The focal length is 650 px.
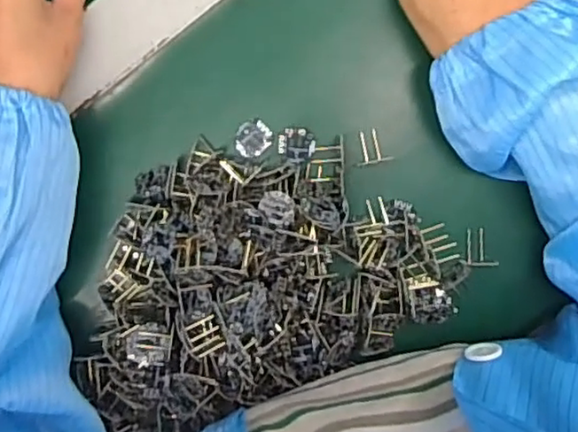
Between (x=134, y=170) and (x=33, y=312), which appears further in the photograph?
(x=134, y=170)

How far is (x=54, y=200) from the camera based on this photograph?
1.214 ft

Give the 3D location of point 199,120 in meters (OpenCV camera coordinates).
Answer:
(-0.059, -0.062, 0.426)

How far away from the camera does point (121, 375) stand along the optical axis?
42.7 centimetres

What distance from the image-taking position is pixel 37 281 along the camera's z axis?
0.372 m

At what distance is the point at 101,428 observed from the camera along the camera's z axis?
0.418 metres

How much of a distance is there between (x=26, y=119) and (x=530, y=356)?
0.995 ft

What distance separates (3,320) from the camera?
0.365m

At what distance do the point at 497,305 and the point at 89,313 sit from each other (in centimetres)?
27.5

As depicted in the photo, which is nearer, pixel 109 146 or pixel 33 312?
pixel 33 312

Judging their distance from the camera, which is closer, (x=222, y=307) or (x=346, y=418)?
(x=346, y=418)

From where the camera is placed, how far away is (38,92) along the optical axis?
370 millimetres

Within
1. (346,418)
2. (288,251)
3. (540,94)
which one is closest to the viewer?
(540,94)

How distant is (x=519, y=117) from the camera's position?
337 millimetres

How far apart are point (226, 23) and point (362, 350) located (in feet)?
0.749

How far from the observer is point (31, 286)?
1.213 feet

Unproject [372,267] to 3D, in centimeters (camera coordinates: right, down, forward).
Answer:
(5.4, 3.3, 41.9)

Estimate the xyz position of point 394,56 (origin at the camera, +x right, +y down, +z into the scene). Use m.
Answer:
(0.069, -0.104, 0.422)

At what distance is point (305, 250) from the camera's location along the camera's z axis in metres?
0.397

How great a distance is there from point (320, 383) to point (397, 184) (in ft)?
0.449

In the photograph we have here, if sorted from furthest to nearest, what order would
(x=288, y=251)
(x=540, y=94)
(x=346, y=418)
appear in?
(x=288, y=251)
(x=346, y=418)
(x=540, y=94)

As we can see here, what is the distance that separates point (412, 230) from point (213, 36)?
0.177 m

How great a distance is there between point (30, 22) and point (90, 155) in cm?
9.6
